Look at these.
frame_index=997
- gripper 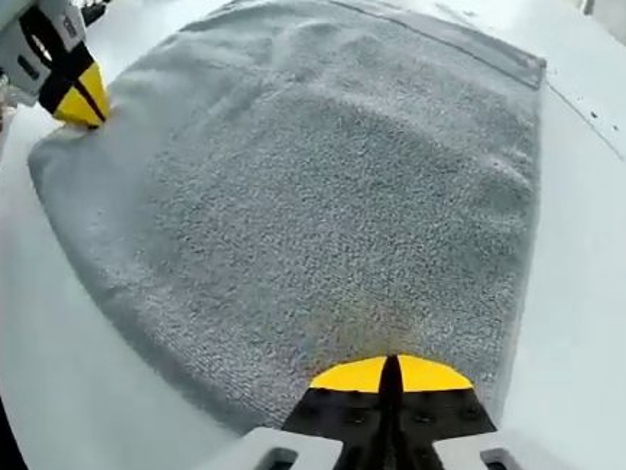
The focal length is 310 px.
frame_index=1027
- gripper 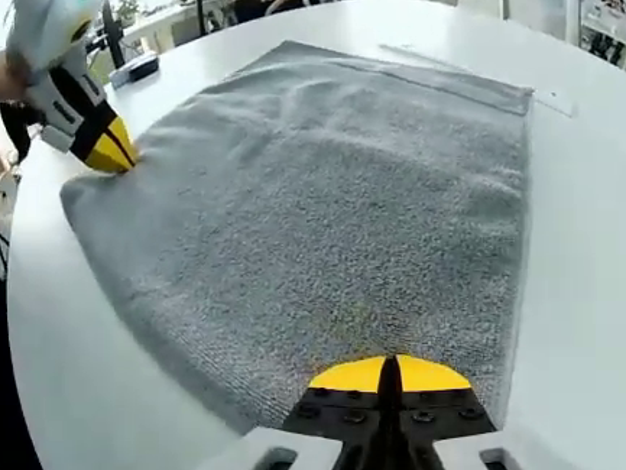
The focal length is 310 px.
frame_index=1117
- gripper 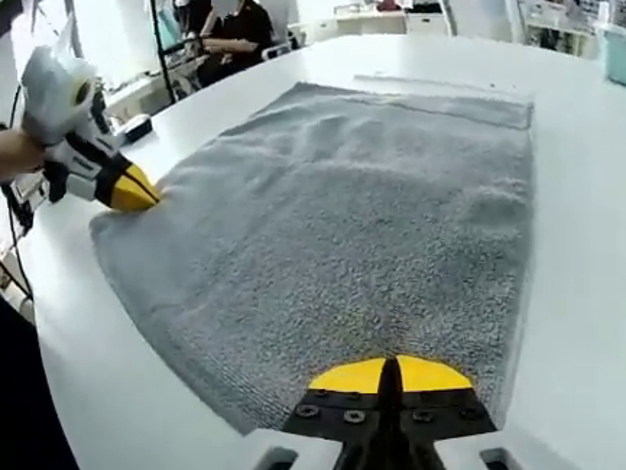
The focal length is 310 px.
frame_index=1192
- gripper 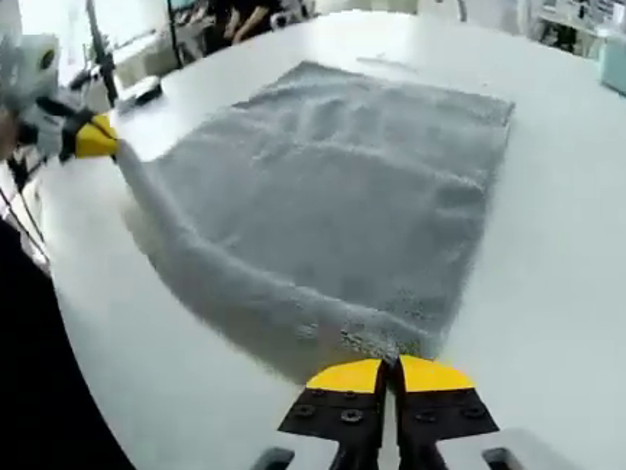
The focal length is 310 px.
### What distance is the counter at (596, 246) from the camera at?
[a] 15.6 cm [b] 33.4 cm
[a]

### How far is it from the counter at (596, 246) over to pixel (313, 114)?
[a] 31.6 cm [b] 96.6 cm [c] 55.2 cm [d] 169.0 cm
[a]

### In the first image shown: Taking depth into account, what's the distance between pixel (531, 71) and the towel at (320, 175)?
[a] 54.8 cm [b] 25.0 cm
[b]

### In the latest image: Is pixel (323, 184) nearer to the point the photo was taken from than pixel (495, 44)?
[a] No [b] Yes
[b]

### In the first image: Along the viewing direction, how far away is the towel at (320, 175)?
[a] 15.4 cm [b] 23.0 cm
[a]

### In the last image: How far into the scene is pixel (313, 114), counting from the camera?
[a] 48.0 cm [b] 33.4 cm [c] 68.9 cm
[b]

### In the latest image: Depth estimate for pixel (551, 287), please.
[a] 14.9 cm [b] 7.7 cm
[a]

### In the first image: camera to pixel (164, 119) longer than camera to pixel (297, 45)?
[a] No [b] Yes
[a]

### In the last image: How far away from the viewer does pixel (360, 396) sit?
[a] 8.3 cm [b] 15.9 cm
[a]

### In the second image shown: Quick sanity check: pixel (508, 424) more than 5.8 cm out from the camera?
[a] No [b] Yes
[b]

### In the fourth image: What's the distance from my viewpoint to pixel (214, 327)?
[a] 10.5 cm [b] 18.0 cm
[b]

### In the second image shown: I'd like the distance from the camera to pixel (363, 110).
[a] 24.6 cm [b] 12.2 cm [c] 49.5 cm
[a]

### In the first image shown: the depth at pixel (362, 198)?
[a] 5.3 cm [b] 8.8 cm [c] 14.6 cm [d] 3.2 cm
[c]

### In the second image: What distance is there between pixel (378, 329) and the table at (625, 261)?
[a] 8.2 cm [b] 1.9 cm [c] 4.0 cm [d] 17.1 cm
[d]

